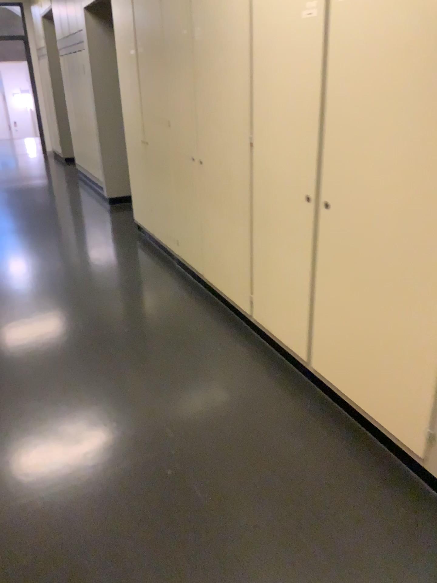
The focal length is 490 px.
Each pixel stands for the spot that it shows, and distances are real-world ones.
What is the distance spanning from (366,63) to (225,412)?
156cm

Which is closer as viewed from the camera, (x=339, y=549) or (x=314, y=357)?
(x=339, y=549)

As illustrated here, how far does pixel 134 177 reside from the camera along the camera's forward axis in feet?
15.2

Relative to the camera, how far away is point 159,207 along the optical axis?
162 inches

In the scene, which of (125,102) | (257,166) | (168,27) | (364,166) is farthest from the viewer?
(125,102)

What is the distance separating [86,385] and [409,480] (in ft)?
5.18

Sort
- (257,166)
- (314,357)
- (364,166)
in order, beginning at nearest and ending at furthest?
(364,166)
(314,357)
(257,166)

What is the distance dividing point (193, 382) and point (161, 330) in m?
0.61

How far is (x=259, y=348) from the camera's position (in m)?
2.81

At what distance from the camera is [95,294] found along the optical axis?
3.56 m

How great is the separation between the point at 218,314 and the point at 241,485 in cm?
147

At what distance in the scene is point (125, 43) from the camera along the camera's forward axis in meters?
4.09

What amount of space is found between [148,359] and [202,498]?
1042 millimetres

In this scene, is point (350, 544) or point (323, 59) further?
point (323, 59)

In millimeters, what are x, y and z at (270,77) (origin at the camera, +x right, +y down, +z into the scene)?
(240, -934, 2195)

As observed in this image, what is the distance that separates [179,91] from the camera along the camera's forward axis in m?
3.22

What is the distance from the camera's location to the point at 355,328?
1989 mm

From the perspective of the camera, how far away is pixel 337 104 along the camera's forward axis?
1.83 meters

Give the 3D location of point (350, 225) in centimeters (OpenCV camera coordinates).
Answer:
(52, -23, 189)

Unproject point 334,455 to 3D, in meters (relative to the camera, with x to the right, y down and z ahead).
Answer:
(0.48, 0.70, 2.01)

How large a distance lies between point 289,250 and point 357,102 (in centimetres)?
80

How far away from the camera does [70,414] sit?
7.57ft

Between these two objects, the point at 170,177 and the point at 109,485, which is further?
the point at 170,177
